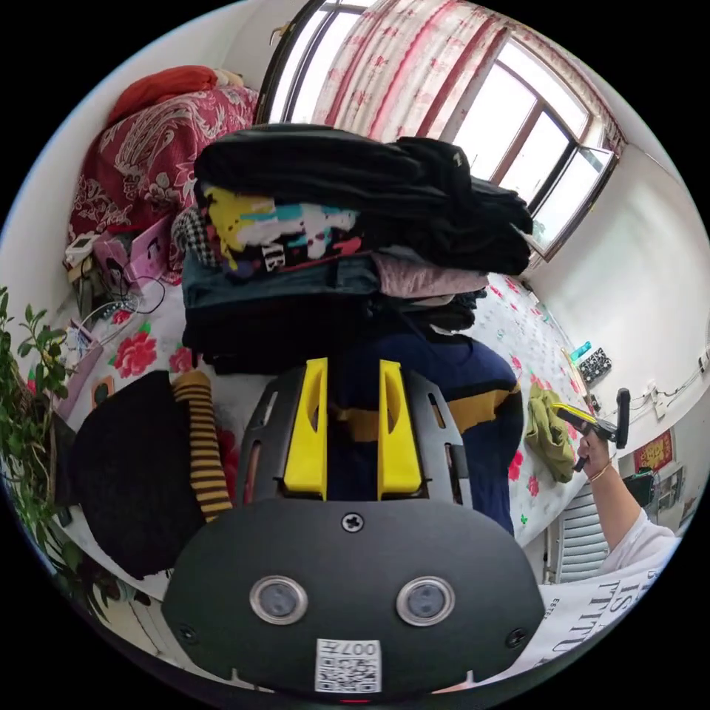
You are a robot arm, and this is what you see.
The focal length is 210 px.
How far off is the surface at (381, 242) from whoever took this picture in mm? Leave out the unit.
280
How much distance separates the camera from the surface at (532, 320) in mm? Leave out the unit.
1236
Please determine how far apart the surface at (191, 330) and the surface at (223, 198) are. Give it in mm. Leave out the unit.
235
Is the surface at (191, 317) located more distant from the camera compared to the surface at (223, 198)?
Yes
